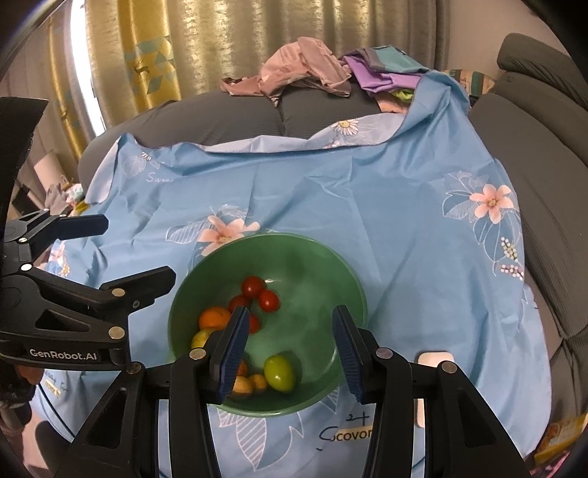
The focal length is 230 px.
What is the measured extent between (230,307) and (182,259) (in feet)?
0.486

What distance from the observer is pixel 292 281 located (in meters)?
0.298

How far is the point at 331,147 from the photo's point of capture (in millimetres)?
524

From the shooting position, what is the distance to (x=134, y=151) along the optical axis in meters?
0.503

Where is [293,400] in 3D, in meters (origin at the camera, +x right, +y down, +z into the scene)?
(0.001, 0.147, 0.189)

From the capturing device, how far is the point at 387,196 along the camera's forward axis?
0.448 metres

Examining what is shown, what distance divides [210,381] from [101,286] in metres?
0.071

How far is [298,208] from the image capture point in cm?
41.7

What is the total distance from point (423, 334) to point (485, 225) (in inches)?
11.51

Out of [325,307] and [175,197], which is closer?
[325,307]

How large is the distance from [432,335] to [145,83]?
126.6 centimetres

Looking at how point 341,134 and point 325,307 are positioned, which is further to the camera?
point 341,134

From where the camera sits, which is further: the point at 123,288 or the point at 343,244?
the point at 343,244

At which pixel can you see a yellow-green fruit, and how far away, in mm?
[279, 371], 208 mm

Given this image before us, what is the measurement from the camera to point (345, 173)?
1.523 ft

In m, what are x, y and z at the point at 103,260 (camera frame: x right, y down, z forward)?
(-0.404, 0.018, 0.358)

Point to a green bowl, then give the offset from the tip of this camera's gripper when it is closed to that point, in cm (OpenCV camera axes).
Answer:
(312, 272), offset (2.4, -1.1, 15.0)

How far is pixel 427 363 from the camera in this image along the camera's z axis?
21.3cm

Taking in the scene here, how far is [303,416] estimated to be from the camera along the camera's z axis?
0.196m
